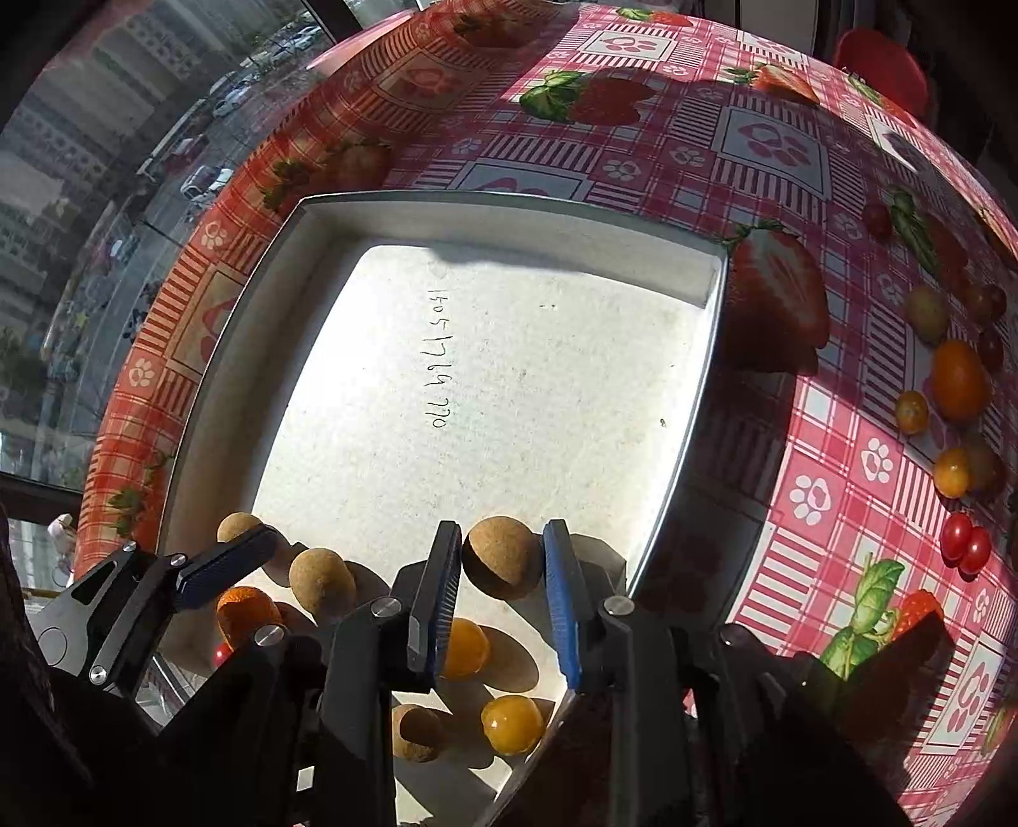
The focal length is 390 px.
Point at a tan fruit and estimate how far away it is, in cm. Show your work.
Pixel: (502, 557)
Edge pixels: (470, 529), (536, 586)
Span in pixels = sqrt((536 - 470)^2 + (586 - 529)^2) = 87 px
Actual span: about 2.7 cm
Distance = focal length * actual span / span in pixels = 390 * 2.7 / 87 = 12.1 cm
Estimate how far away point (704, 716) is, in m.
0.057
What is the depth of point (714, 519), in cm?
12.0
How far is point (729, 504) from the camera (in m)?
0.119
